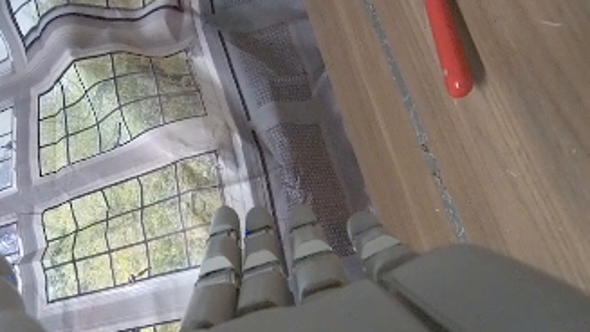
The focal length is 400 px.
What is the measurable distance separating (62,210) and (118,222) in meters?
0.126

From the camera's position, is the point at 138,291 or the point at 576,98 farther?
the point at 138,291

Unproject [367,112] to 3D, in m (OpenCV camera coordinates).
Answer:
(0.083, -0.059, 0.563)

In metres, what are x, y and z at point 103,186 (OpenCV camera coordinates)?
(-0.326, 0.030, 0.632)

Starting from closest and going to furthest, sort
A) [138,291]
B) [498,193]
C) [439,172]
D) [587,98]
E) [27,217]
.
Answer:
[587,98]
[498,193]
[439,172]
[138,291]
[27,217]

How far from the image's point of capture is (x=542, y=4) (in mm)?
233

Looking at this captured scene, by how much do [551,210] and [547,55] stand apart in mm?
77

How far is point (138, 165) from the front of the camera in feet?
2.072

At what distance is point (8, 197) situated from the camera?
662mm

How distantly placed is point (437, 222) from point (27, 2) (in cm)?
80.3

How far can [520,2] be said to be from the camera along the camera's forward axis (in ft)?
0.810

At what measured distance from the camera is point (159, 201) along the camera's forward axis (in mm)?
608

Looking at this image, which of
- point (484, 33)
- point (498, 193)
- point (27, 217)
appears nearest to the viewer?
point (484, 33)

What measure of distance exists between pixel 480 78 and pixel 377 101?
0.212 metres

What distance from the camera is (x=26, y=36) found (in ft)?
2.404

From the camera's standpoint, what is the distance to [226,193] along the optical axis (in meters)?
0.606

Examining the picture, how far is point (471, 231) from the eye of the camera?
35.9cm

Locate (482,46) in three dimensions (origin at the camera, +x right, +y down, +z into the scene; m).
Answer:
(0.105, -0.063, 0.286)

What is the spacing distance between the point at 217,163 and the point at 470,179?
374 millimetres

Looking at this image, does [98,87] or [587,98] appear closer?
[587,98]

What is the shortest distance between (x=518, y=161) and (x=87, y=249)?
1.922 ft

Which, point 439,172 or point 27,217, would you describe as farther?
point 27,217

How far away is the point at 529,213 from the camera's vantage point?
0.282 metres
